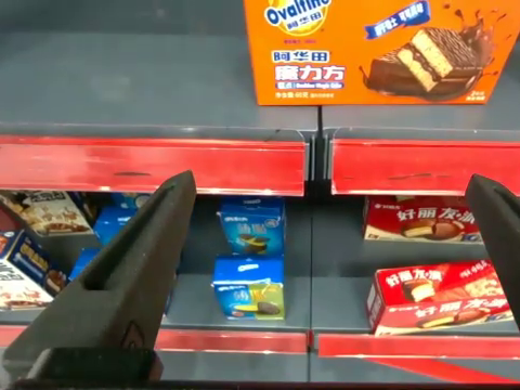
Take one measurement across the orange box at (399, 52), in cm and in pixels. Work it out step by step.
Real span ≈ 17.0 cm
Opposite edges: (250, 52), (509, 52)
Span in the image = 509 − 250 = 259 px
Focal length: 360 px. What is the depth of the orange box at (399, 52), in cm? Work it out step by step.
Depth = focal length × real span ÷ span in the image = 360 × 17.0 ÷ 259 = 23.6 cm
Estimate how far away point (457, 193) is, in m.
0.258
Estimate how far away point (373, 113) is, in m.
0.259
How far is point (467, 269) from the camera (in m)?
0.482
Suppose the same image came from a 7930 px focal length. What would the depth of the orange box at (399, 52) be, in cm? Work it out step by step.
Depth = focal length × real span ÷ span in the image = 7930 × 17.0 ÷ 259 = 520.5 cm
